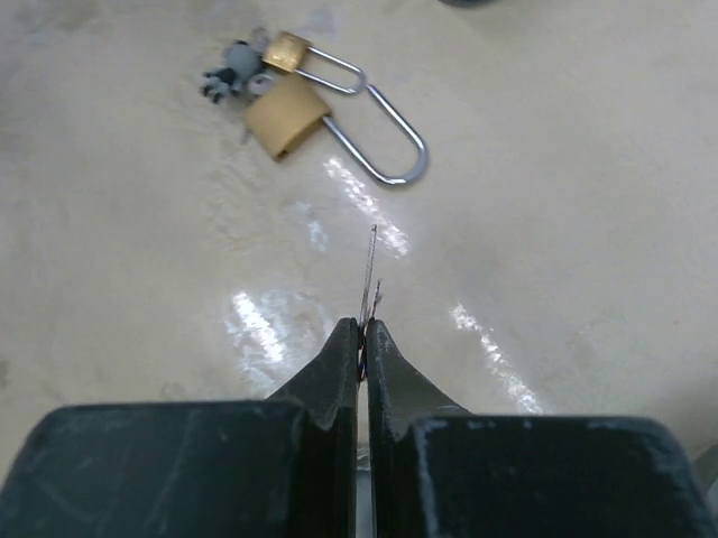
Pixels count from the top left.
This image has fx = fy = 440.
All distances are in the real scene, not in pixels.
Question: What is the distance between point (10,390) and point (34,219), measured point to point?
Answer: approx. 14.4 centimetres

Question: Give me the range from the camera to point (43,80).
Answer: approx. 39.7 centimetres

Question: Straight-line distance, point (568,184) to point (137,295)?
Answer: approx. 32.7 centimetres

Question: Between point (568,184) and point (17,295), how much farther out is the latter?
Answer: approx. 7.4 centimetres

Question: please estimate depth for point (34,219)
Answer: approx. 37.5 centimetres

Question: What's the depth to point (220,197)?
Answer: approx. 34.2 centimetres

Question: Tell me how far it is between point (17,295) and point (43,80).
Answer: approx. 19.7 centimetres

